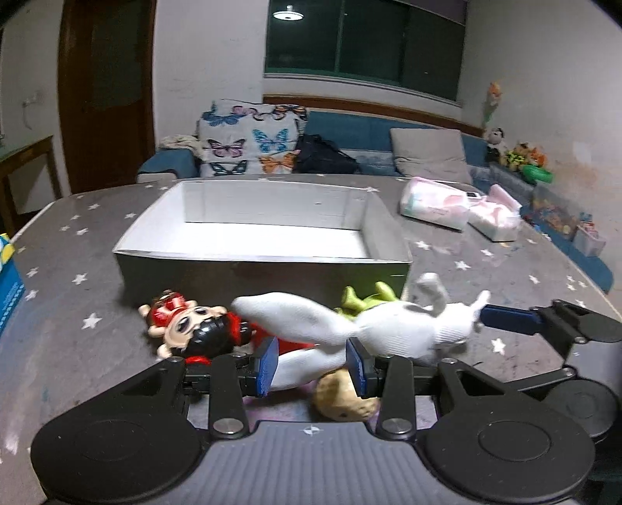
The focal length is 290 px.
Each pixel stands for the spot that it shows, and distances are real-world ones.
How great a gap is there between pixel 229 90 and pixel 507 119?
7.556 ft

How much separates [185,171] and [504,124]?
8.411 ft

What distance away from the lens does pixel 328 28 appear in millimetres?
1928

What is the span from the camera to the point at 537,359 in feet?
0.803

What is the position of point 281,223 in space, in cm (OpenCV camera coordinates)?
(-4.7, -7.5, 42.1)

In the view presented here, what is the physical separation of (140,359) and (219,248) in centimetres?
18.4

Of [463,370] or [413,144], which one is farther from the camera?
[413,144]

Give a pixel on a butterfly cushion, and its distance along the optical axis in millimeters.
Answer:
[249, 140], 1505 millimeters

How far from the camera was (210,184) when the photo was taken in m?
0.382

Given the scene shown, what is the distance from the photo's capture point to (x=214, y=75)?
1542mm

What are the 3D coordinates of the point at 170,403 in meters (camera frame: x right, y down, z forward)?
(-0.038, 0.034, 0.065)

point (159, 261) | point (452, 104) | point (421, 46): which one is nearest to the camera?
point (159, 261)

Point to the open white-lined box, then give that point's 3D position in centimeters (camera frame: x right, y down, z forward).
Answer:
[268, 268], at (-3.7, -0.5, 24.2)

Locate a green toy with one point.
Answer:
(366,299)

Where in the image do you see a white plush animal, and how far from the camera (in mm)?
(393, 330), 179 mm

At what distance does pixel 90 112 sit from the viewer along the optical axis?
154.0cm

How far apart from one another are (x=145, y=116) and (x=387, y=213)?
2.077m

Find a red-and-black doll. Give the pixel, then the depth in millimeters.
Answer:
[187,330], 194 millimeters

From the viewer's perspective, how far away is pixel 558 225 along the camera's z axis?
4.458ft

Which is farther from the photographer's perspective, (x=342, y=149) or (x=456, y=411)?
(x=342, y=149)

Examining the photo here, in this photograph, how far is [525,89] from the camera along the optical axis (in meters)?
1.545

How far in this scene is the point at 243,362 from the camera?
102 mm

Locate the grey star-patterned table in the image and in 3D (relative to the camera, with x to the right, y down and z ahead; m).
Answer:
(78, 311), at (-0.272, 0.043, 0.252)
